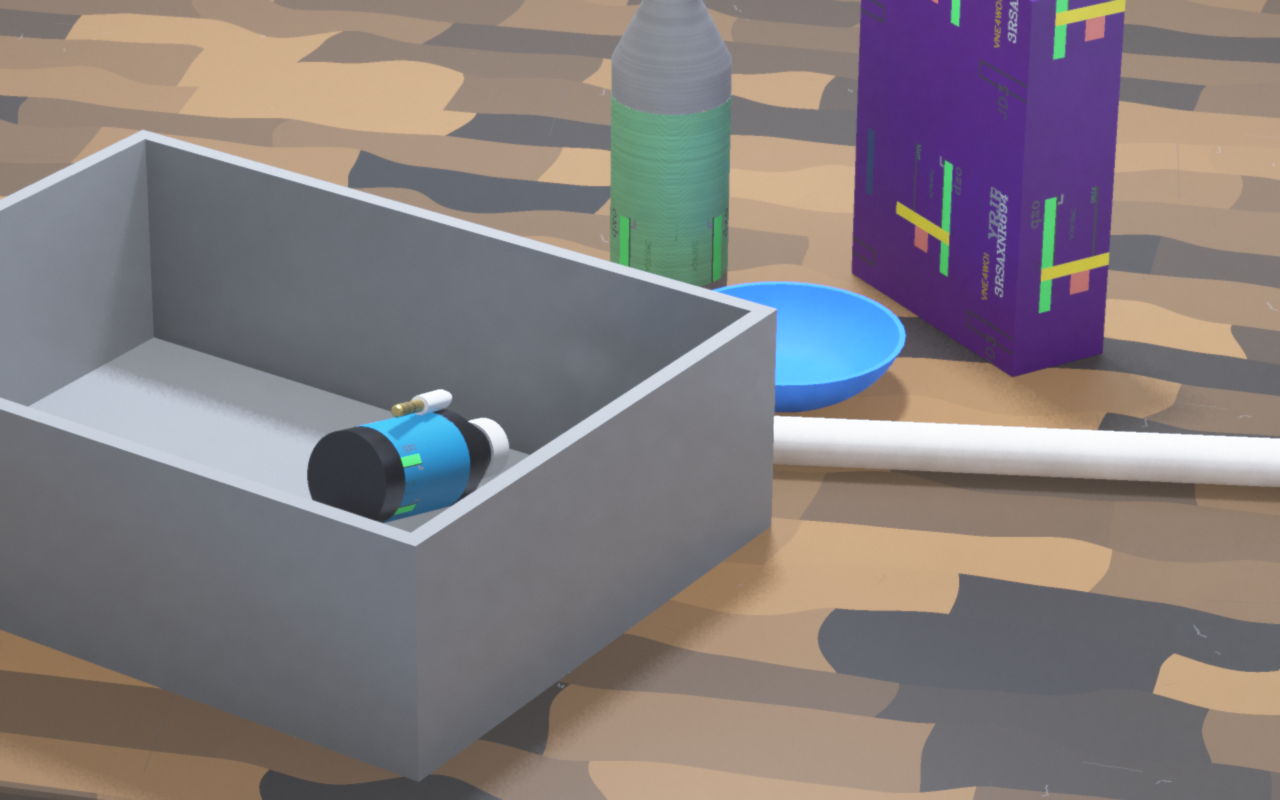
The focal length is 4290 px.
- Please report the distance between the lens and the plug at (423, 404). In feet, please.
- 6.9 feet
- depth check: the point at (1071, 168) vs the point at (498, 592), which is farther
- the point at (1071, 168)
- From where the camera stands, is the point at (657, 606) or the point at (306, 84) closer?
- the point at (657, 606)
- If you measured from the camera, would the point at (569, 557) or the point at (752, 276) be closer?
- the point at (569, 557)
